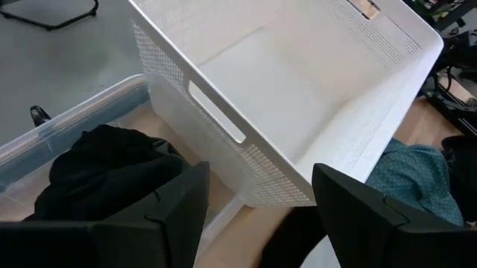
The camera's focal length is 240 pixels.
**If the black garment at (118, 163) must leave the photo by the nearest side, which way does it travel, left or right?**
left

**From which side should air be blown at the black garment at (118, 163) to move it toward the photo's middle, left or right?**
left

